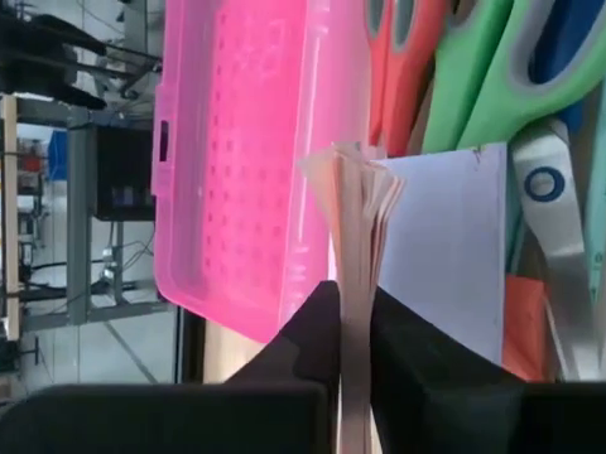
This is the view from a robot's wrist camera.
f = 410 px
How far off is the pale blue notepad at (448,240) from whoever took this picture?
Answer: Roughly 126 mm from the viewpoint.
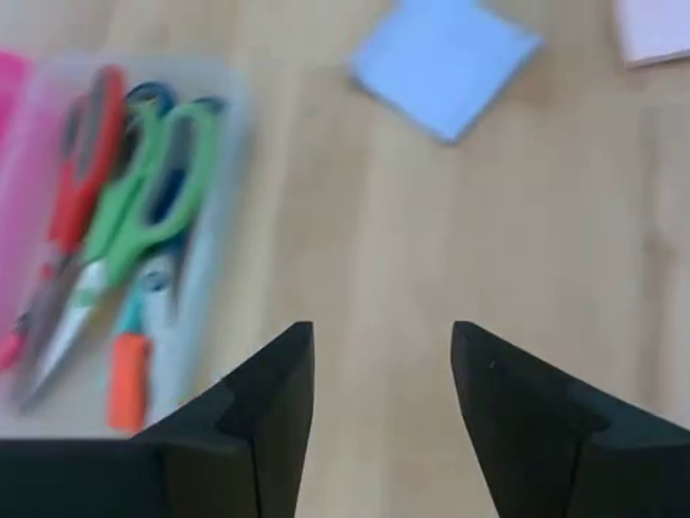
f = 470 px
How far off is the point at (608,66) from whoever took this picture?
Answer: Roughly 248 mm from the viewpoint.
